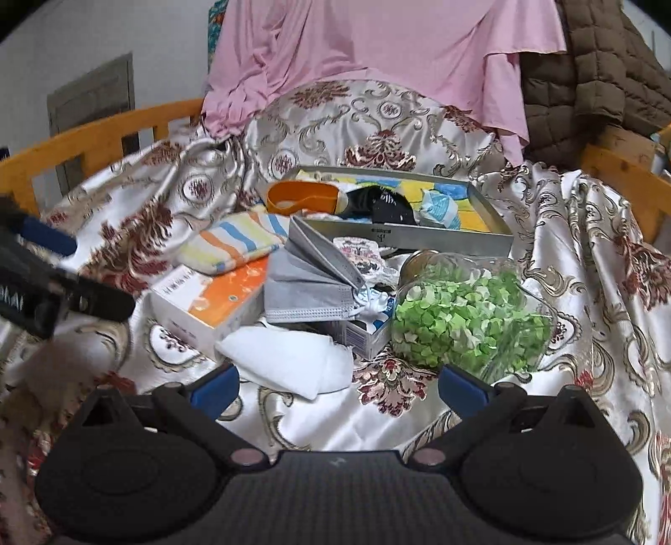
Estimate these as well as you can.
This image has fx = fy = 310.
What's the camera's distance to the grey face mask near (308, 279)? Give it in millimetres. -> Roughly 265mm.
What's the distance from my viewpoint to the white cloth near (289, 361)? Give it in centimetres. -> Roughly 23.5cm.
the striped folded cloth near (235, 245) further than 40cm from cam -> No.
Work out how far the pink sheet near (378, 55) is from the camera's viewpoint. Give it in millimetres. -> Roughly 819mm.
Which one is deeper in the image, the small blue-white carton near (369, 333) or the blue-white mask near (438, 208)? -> The blue-white mask.
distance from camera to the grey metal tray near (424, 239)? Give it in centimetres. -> Roughly 38.2cm.
